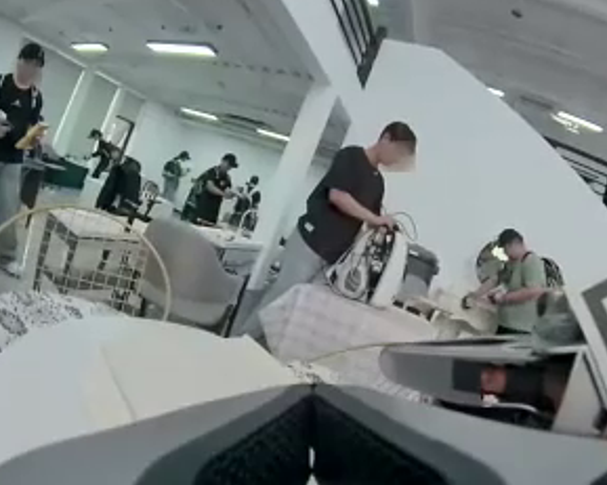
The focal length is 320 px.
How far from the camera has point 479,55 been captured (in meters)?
6.222

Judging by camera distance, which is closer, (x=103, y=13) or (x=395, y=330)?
(x=395, y=330)

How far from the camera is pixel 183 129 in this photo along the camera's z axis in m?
5.900

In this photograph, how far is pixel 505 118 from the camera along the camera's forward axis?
339.9 centimetres

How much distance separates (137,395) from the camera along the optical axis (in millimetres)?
291

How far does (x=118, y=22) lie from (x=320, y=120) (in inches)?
130.09

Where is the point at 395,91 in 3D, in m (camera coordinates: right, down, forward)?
(1.210, -1.987, 3.815)

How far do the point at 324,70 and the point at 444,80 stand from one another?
1846 millimetres

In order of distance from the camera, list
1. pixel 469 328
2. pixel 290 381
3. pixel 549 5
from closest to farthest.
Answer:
pixel 290 381
pixel 469 328
pixel 549 5

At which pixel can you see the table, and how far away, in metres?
(43, 391), 0.304 metres

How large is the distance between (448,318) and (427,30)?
603.4 centimetres

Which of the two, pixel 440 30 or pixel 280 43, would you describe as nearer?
pixel 280 43

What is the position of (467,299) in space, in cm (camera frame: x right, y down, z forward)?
(178.8, 63.2, 321.4)

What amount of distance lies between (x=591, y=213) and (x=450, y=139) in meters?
2.011

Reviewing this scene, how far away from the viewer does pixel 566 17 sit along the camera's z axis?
3960 mm

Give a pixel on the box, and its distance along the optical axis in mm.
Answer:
(177, 366), 370 mm

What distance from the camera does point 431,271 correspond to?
9.818 feet

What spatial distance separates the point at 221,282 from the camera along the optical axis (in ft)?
3.903

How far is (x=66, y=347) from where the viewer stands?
401 mm
